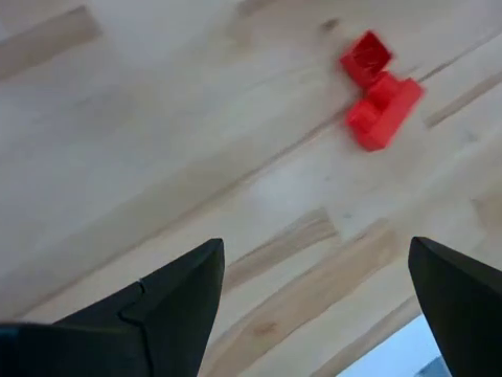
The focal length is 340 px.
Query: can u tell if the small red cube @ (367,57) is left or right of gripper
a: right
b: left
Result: a
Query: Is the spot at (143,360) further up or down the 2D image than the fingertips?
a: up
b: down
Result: b
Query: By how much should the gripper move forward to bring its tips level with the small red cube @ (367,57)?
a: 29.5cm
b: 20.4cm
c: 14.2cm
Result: b
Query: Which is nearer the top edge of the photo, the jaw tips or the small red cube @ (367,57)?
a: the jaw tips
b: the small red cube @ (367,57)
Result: b
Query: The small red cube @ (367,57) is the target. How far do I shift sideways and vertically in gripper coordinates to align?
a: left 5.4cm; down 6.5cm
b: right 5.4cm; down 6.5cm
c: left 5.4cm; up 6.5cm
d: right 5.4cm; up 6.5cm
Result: d
